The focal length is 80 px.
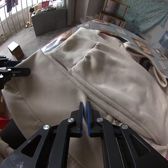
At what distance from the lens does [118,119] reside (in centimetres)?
11.5

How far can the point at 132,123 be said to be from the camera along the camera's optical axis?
107 mm

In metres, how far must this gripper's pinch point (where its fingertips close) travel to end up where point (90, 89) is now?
0.03

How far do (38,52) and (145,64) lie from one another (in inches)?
12.04

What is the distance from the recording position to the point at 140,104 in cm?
12.6

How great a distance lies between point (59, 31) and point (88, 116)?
1381 mm

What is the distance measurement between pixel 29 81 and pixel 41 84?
0.102 feet

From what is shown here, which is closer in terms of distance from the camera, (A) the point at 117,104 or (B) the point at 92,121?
(B) the point at 92,121

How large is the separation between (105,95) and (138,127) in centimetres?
8.7

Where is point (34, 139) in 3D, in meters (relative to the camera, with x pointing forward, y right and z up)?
(0.046, -0.043, -0.048)

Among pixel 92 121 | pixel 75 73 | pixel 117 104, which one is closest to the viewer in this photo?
pixel 92 121

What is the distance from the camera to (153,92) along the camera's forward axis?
155 millimetres

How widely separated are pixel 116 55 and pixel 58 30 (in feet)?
4.30

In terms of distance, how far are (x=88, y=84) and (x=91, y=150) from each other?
11.2 centimetres

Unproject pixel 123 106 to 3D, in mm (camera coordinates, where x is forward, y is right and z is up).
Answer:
(118, 65, -37)

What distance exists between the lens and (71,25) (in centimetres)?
116.5

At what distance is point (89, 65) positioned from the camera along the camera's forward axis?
6.02 inches

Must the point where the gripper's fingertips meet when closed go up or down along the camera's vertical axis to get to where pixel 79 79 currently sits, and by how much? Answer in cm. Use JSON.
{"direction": "up", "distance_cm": 4.6}

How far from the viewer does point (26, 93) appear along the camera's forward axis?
117 mm

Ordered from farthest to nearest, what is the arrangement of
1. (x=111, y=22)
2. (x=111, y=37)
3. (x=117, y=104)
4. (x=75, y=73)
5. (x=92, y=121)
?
(x=111, y=22) → (x=111, y=37) → (x=75, y=73) → (x=117, y=104) → (x=92, y=121)

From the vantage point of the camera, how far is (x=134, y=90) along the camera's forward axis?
147 millimetres

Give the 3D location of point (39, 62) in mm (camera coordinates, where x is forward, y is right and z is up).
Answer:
(141, -92, 45)

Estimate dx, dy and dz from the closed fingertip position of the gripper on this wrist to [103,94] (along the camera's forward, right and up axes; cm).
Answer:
(0.2, 2.9, 2.0)

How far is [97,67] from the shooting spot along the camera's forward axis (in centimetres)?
15.7

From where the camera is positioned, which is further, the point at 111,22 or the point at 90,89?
the point at 111,22

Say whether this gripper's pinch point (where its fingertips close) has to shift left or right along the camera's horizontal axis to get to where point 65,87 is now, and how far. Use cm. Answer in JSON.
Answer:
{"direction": "left", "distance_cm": 3.4}

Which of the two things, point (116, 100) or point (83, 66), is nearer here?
point (116, 100)
